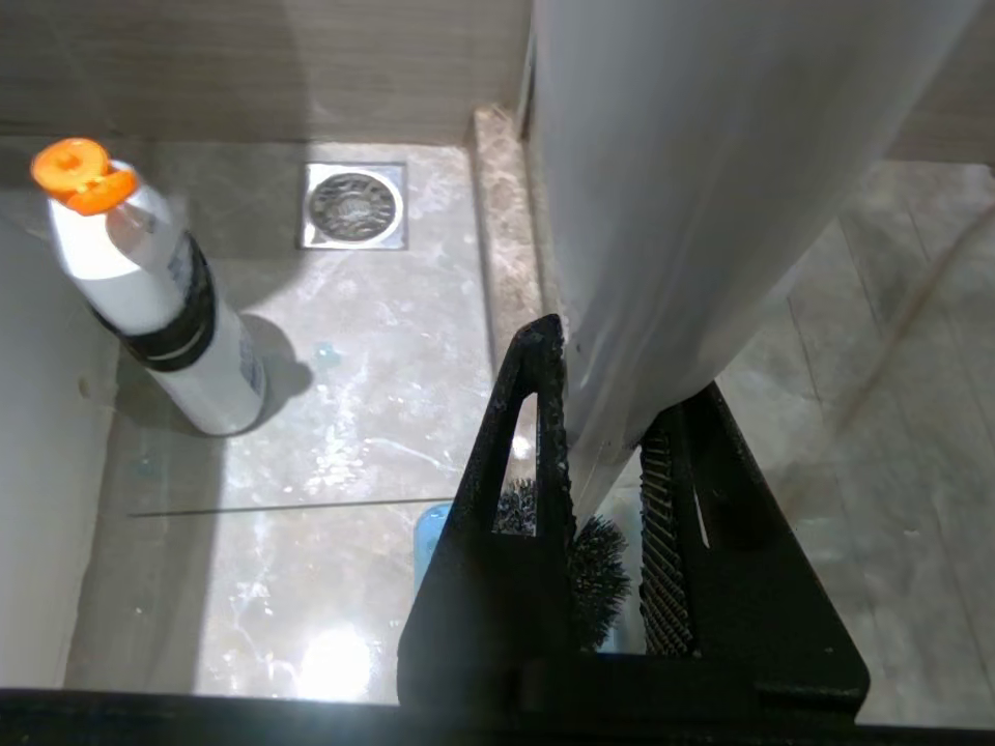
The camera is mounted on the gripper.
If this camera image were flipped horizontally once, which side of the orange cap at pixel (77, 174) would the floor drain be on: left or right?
left
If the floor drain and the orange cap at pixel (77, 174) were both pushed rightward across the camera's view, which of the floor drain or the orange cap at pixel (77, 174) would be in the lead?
the floor drain
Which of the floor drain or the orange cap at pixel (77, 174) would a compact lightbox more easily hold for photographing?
the orange cap
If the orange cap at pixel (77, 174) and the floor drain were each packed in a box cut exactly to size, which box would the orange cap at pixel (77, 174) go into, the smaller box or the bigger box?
the smaller box
